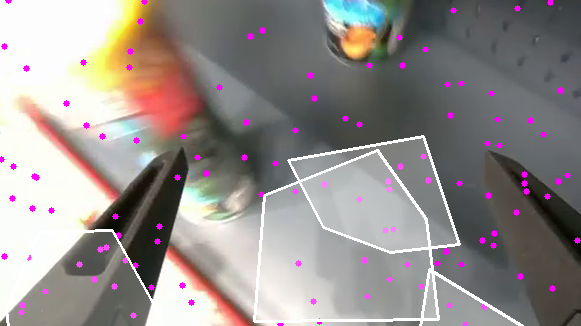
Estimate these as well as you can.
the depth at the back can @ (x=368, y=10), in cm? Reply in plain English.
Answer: The camera is 30.0cm from the back can @ (x=368, y=10).
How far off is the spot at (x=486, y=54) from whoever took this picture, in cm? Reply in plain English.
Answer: I'd say 34.5cm.
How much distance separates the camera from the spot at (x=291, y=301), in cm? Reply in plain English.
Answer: About 29.0cm.
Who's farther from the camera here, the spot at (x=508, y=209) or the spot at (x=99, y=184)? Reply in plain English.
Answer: The spot at (x=99, y=184) is farther.
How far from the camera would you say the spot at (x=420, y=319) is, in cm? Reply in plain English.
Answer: Depth: 27.3cm.
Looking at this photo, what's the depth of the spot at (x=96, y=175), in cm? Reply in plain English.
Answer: Around 35.8cm.
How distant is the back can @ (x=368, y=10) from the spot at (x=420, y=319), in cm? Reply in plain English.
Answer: Looks like 24.1cm.
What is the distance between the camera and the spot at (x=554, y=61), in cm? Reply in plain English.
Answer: Around 30.0cm.
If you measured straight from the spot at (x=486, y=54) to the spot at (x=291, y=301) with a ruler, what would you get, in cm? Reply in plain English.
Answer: approx 28.1cm
